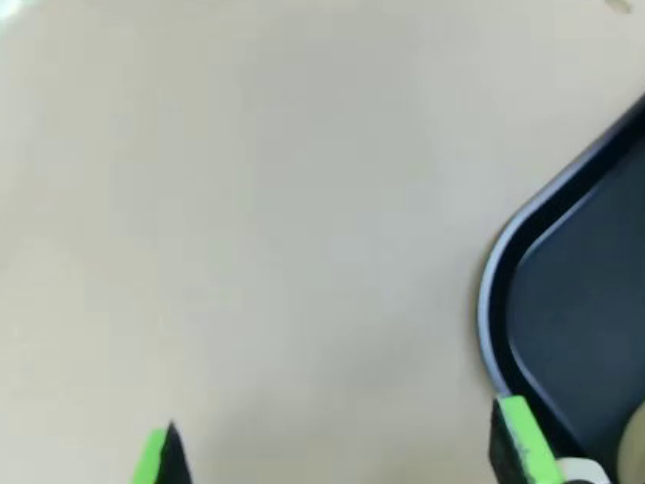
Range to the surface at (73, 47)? about 28.9 cm
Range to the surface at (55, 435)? about 25.3 cm
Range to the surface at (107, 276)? about 26.2 cm
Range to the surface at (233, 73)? about 26.9 cm
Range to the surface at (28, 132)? about 28.5 cm
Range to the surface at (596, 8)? about 24.5 cm
